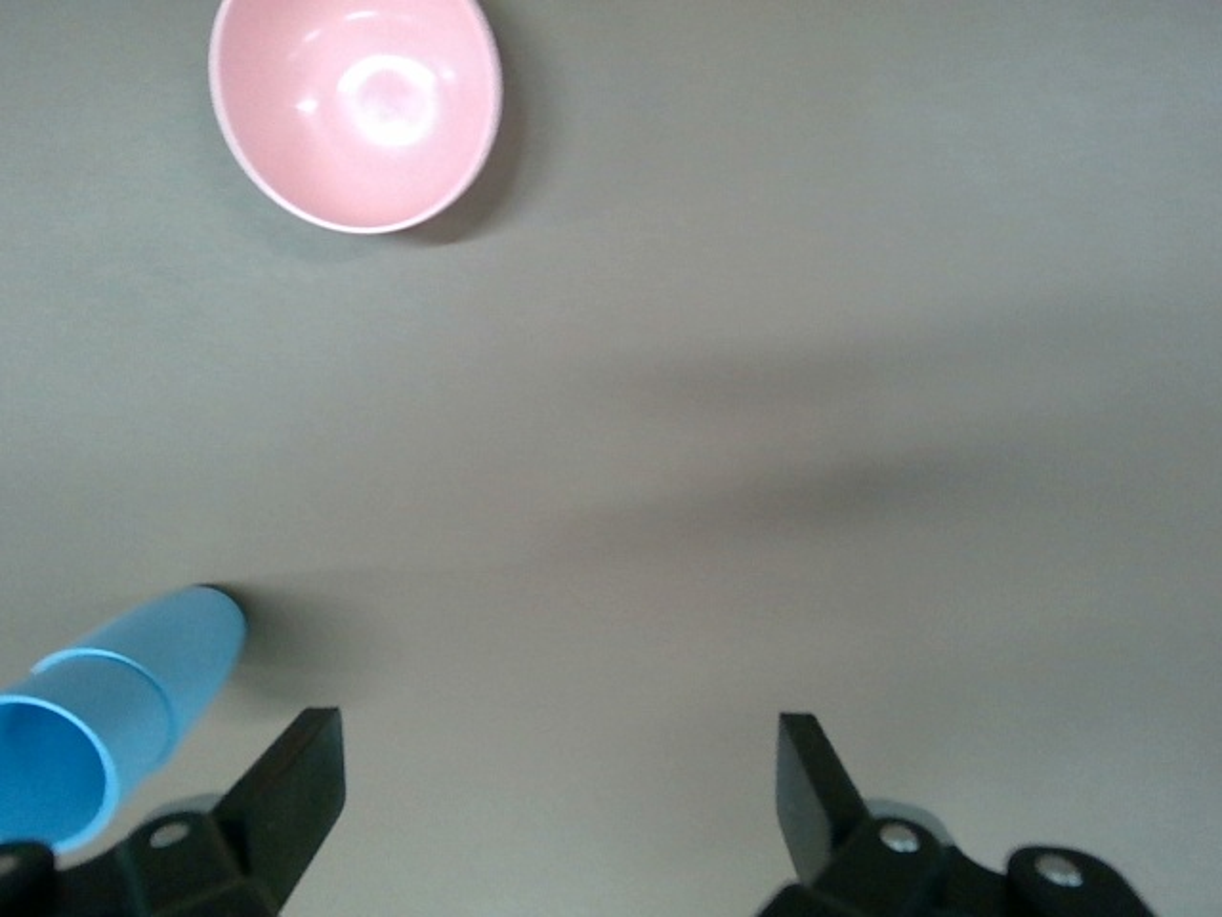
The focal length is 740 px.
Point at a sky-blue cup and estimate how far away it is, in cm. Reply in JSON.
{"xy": [104, 711], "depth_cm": 34.5}
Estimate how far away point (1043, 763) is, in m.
0.52
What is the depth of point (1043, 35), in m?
0.40
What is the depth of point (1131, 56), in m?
0.41
